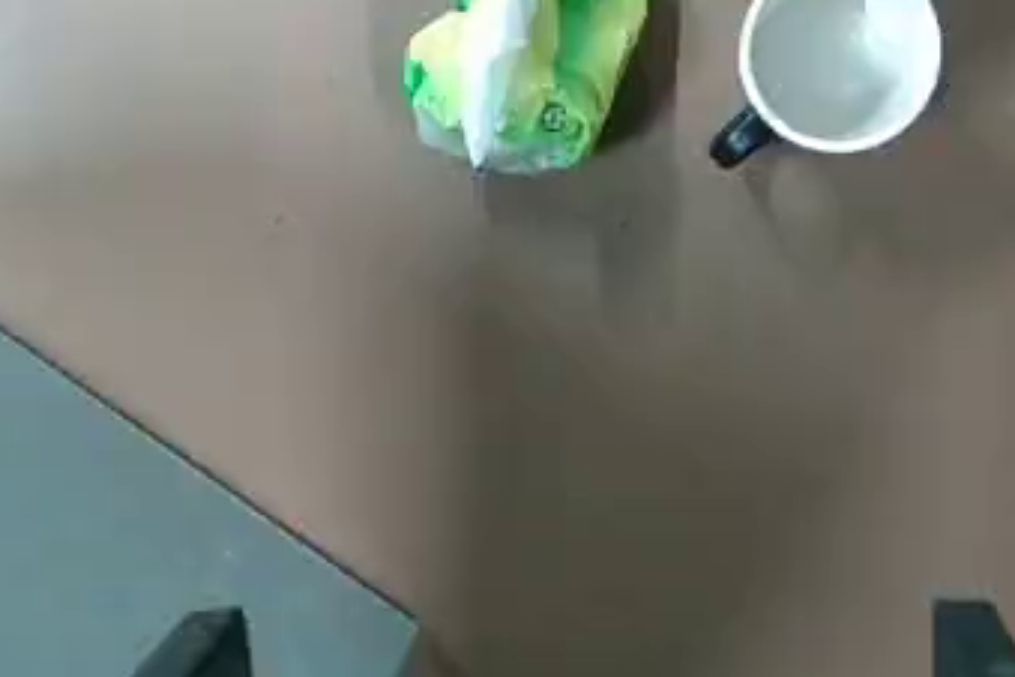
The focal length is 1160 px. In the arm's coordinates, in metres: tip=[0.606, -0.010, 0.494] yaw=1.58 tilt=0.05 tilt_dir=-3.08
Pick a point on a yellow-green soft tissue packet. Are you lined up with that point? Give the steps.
Yellow-green soft tissue packet: at (513, 76)
Where the gripper would land: (656, 253)
Offset right in the image ≈ -0.065 m
Offset up in the image ≈ 0.094 m
Image right, in the arm's axes = (cos(yaw), sin(yaw)) = (cos(1.58), sin(1.58)) = (-0.009, 1.000)
Image up, in the arm's axes = (-sin(yaw), cos(yaw)) = (-1.000, -0.009)
Move = offset right × image right + offset up × image up = -0.065 × (-0.009, 1.000) + 0.094 × (-1.000, -0.009) = (-0.093, -0.066) m
Target = tip + move = (0.606, -0.010) + (-0.093, -0.066) = (0.513, -0.076) m
Length of the move = √((-0.093)² + (-0.066)²) = 0.114 m
Lined up (within 0.02 m)? 0.114 ≥ 0.02, so no
